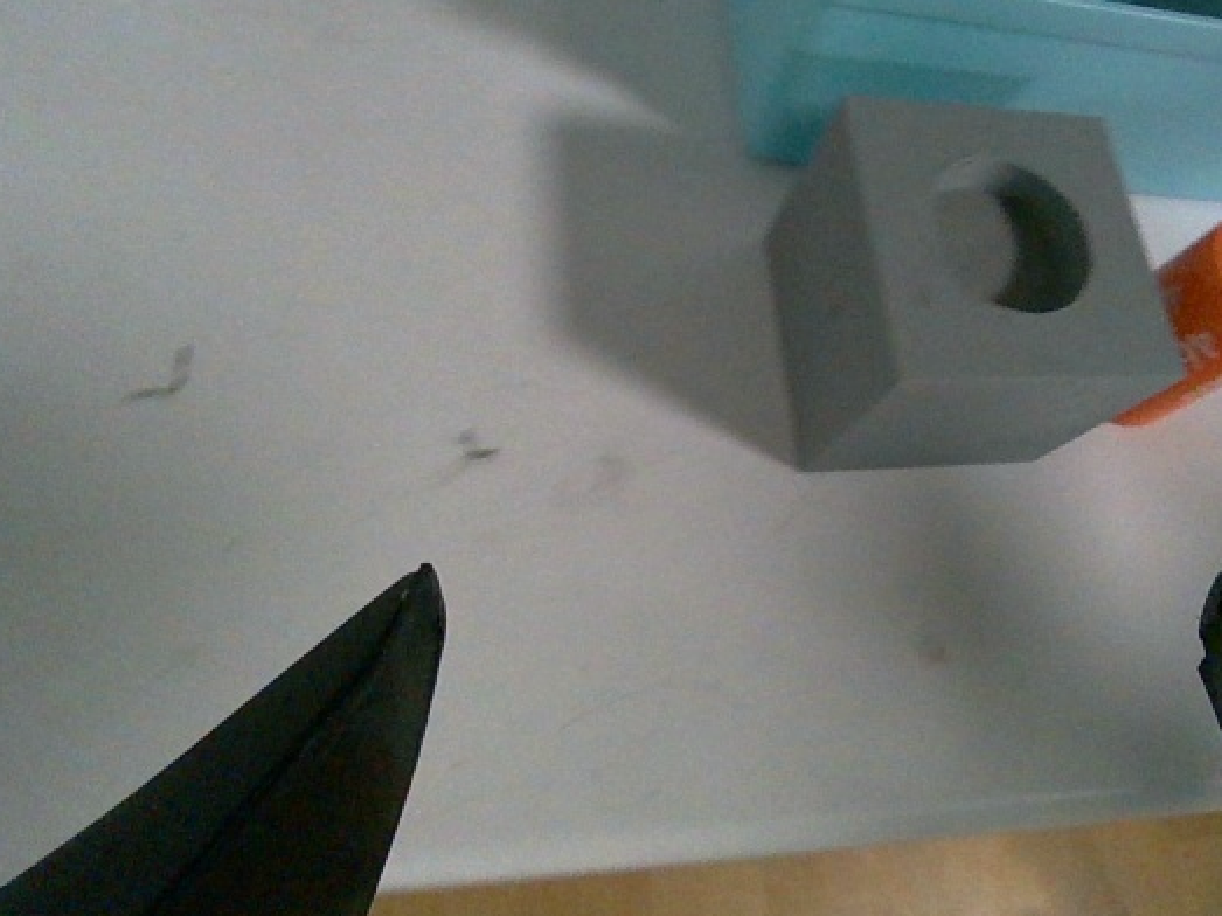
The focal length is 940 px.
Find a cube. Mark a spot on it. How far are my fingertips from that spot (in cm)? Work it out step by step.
Where the fingertips would meet: pixel (800, 582), depth ~ 10.2 cm
Cube: pixel (970, 314), depth ~ 24.2 cm
Ahead = object depth - fingertip depth = 24.2 - 10.2 = 14.0 cm
Right of the fingertips ~ 5.6 cm
Down from the fingertips ~ -4.0 cm
Total distance = sqrt(ahead**2 + right**2 + down**2) = sqrt(14.0**2 + 5.6**2 + (-4.0)**2) = 15.6 cm
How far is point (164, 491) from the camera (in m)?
0.259
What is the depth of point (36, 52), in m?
0.300
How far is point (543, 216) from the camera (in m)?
0.321
